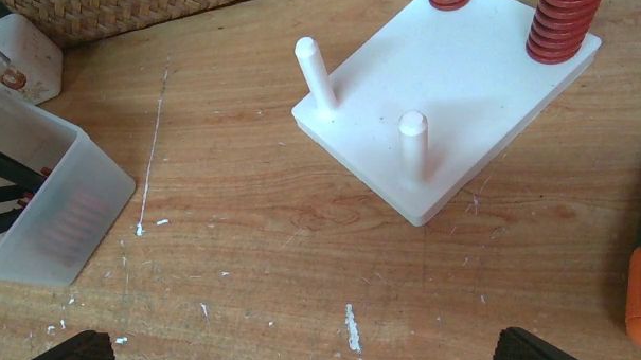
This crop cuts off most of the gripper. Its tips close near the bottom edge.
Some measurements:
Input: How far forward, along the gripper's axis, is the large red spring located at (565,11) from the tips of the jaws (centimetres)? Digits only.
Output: 17.1
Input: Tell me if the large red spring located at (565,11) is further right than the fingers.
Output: yep
